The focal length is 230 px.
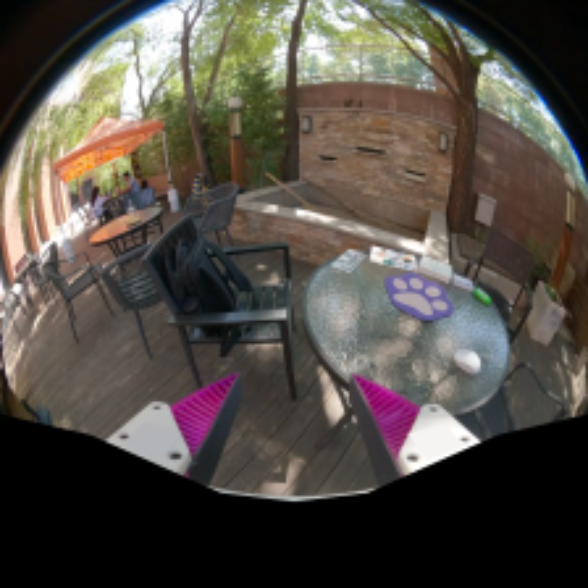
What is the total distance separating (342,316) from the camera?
0.659 m

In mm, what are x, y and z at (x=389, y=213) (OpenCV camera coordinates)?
(1517, -1261, 3280)

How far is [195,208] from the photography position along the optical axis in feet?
7.090

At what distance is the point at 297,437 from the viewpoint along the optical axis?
1.001m

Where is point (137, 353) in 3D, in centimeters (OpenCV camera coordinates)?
(-116.3, 44.5, 137.0)

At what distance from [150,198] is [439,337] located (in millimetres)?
3286

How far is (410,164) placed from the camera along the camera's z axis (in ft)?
8.683

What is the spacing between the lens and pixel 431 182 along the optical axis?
2.614 m

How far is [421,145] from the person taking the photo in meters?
2.380

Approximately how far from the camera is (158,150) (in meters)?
4.159

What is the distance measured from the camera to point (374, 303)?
0.701 meters

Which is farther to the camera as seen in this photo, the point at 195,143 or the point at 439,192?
the point at 195,143

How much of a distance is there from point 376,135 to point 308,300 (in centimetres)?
331.8

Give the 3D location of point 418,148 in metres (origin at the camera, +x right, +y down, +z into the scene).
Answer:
(1.787, -2.084, 2.427)

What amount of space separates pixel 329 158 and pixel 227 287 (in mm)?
3310

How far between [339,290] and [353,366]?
30.2 centimetres

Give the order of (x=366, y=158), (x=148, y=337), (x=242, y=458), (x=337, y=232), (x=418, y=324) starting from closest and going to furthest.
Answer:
1. (x=418, y=324)
2. (x=242, y=458)
3. (x=148, y=337)
4. (x=337, y=232)
5. (x=366, y=158)

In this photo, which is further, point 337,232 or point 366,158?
point 366,158

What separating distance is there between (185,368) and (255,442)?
67.4cm

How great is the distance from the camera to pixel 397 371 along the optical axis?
49.6 centimetres

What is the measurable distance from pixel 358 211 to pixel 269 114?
224.5cm

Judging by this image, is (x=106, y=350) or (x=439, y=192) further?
(x=439, y=192)

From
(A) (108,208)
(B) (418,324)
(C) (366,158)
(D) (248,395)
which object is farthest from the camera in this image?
(A) (108,208)
